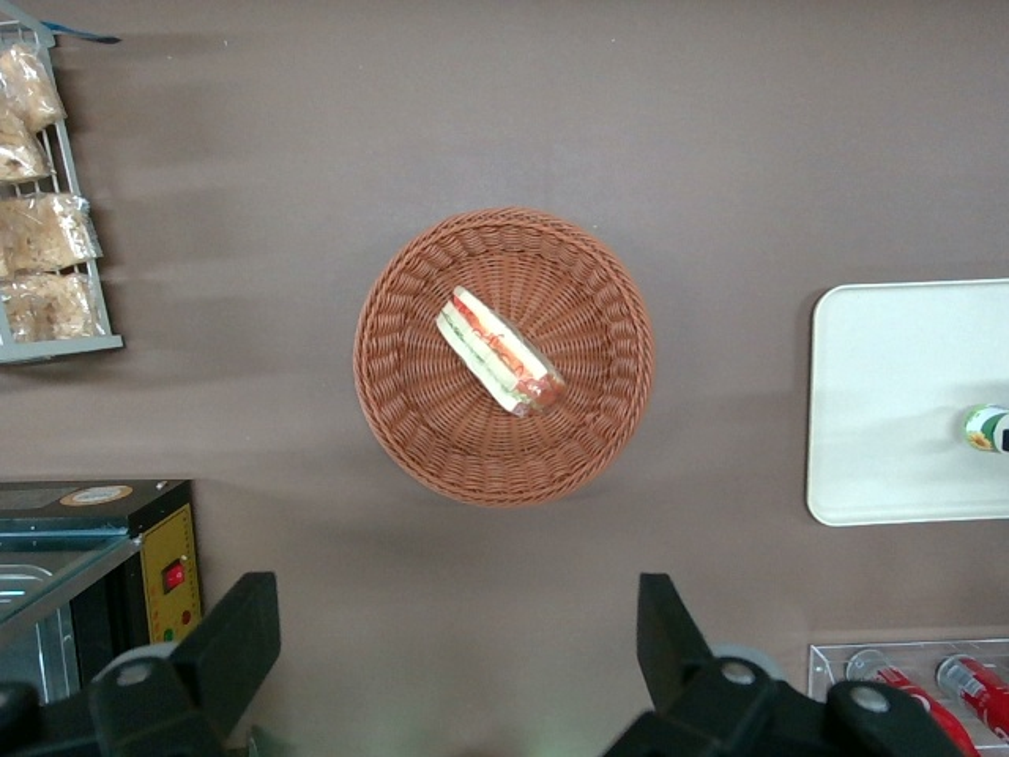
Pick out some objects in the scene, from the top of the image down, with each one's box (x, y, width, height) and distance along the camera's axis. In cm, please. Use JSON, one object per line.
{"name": "plastic-wrapped bread", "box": [0, 194, 99, 79], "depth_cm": 54.5}
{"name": "brown wicker basket", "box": [353, 208, 301, 298], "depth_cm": 59.8}
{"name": "plastic-wrapped bread", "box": [0, 274, 104, 67], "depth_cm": 55.1}
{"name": "white tray", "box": [807, 279, 202, 246], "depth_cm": 62.7}
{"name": "plastic-wrapped bread", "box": [437, 287, 127, 129], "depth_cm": 55.0}
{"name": "black toaster oven", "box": [0, 479, 202, 223], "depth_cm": 48.9}
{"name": "red soda bottle", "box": [847, 650, 134, 107], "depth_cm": 69.0}

